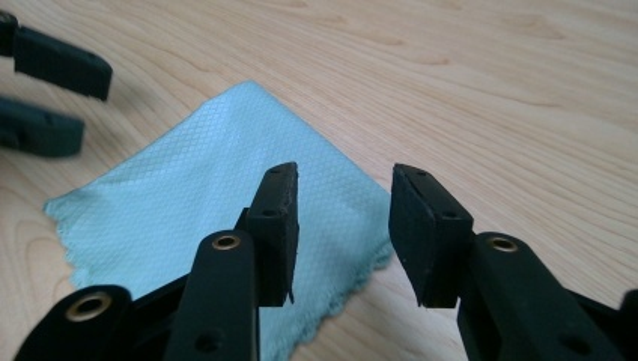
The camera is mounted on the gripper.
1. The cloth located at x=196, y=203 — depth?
15.6 centimetres
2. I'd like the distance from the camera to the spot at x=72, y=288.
13.9 centimetres
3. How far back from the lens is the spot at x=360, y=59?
20.8 centimetres
